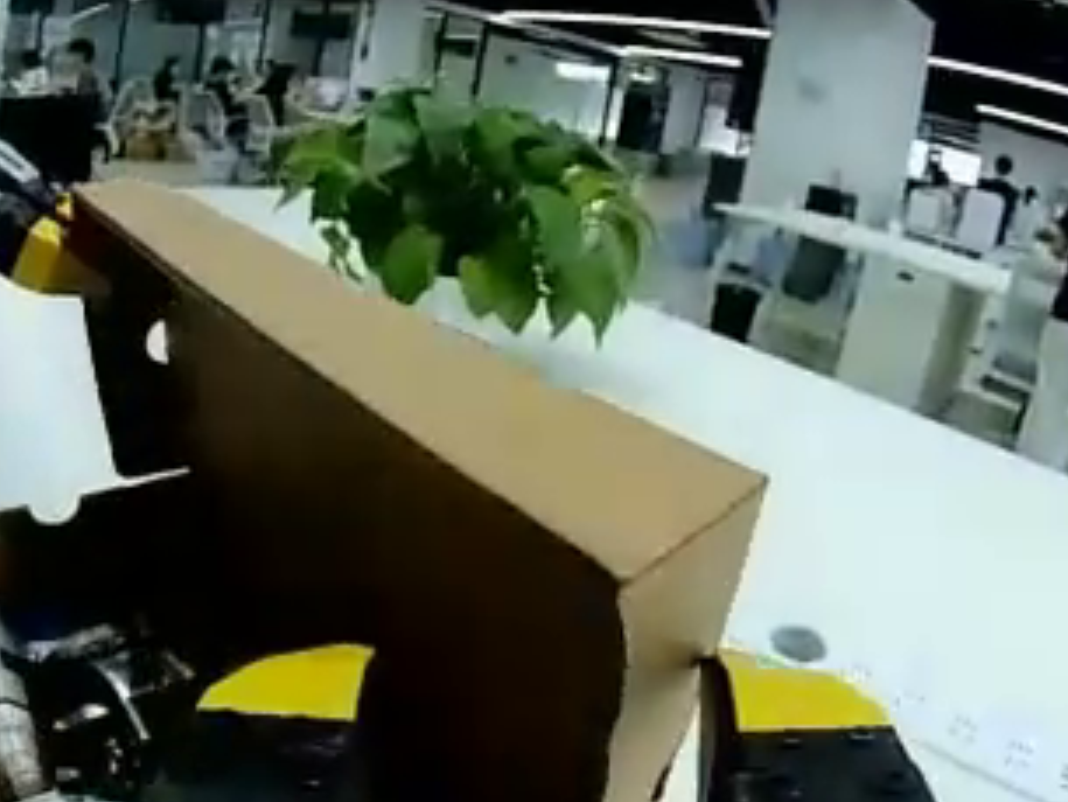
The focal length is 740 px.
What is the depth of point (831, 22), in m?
5.10
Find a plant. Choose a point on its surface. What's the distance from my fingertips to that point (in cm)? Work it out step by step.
Where the fingertips would meet: pixel (598, 610), depth ≈ 12.8 cm
Plant: pixel (491, 197), depth ≈ 65.4 cm
Forward = object depth − fingertip depth = 65.4 − 12.8 = 52.6 cm
Right of the fingertips ≈ -5.1 cm
Down from the fingertips ≈ -15.3 cm
Straight-line distance = √(forward² + right² + down²) = √(52.6² + (-5.1)² + (-15.3)²) = 55.0 cm
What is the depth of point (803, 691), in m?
0.09
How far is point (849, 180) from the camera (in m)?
5.17
